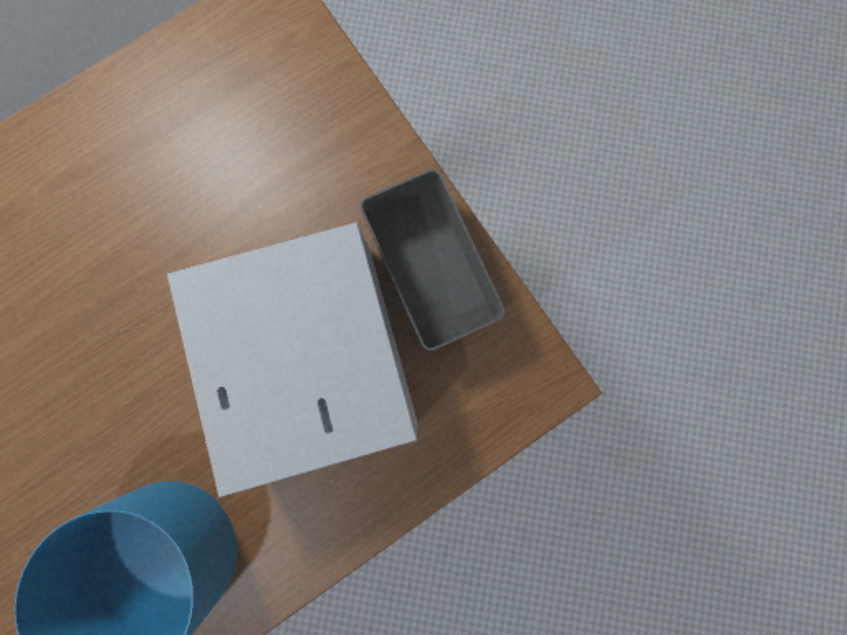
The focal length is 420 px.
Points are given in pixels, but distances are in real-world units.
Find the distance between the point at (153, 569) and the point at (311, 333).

26.5 centimetres

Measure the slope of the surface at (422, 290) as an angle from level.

0°

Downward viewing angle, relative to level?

85°

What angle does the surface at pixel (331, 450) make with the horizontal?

0°

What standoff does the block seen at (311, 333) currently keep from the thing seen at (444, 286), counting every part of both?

0.7 centimetres

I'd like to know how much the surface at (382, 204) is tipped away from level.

88°

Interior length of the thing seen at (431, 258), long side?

13.6 centimetres

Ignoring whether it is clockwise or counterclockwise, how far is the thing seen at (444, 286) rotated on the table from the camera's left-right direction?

66°

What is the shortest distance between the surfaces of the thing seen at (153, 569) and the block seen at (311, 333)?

4.7 centimetres

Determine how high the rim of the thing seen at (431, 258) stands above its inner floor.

4.5 centimetres

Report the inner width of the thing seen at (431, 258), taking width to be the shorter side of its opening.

7.0 centimetres

